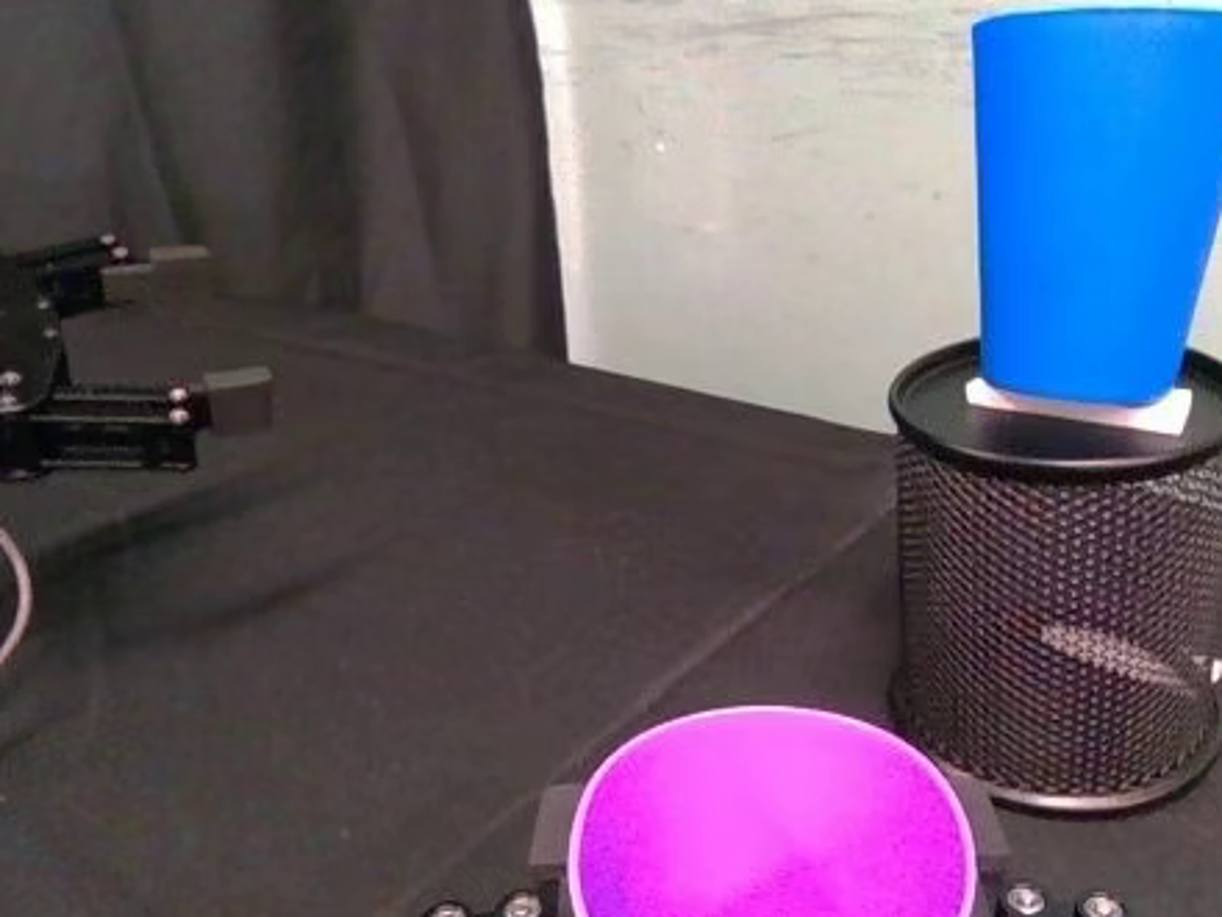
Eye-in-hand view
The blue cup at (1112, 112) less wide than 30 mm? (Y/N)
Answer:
N
